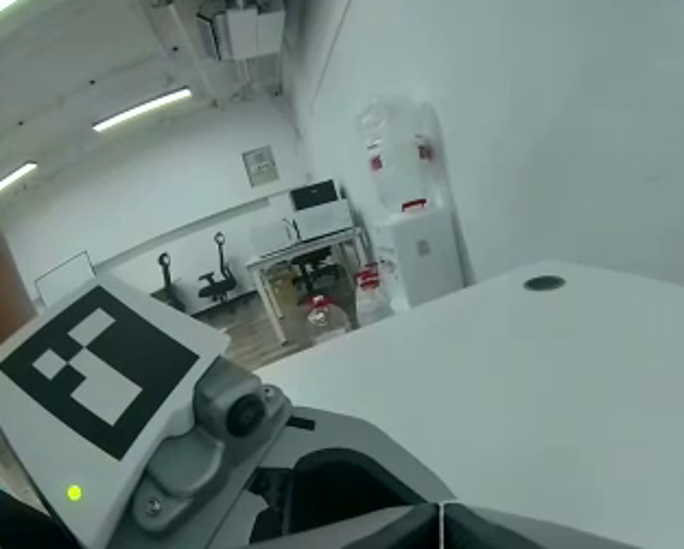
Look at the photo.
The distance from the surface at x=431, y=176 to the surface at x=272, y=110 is 4623 mm.
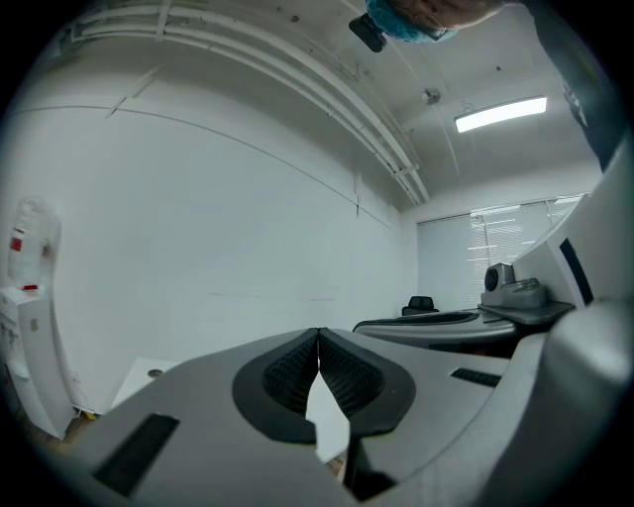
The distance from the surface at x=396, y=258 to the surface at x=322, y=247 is 1525 mm.
